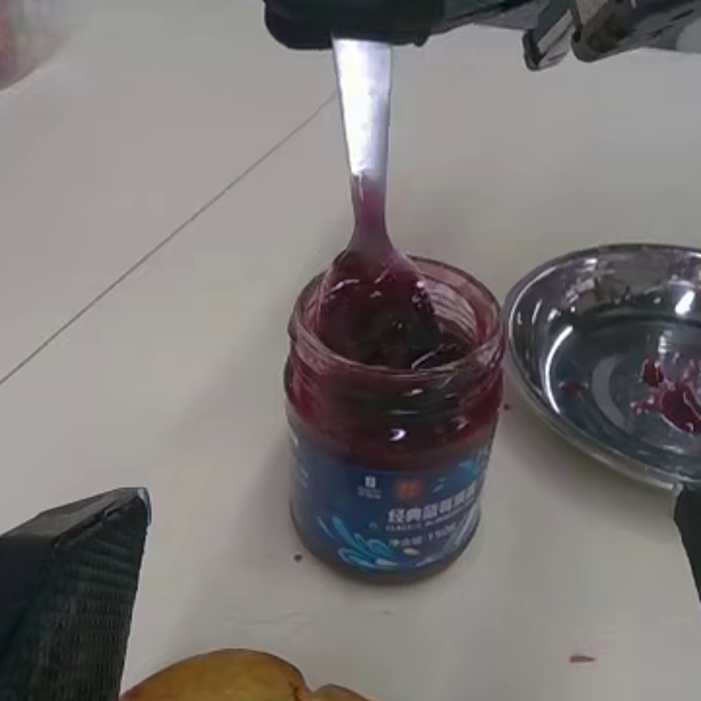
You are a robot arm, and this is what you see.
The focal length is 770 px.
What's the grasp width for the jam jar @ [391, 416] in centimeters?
Around 5.4 centimetres across.
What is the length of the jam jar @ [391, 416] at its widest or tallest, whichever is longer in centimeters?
It's 8.3 centimetres long.
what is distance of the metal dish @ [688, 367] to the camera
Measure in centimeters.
It's roughly 29.7 centimetres from the lens.
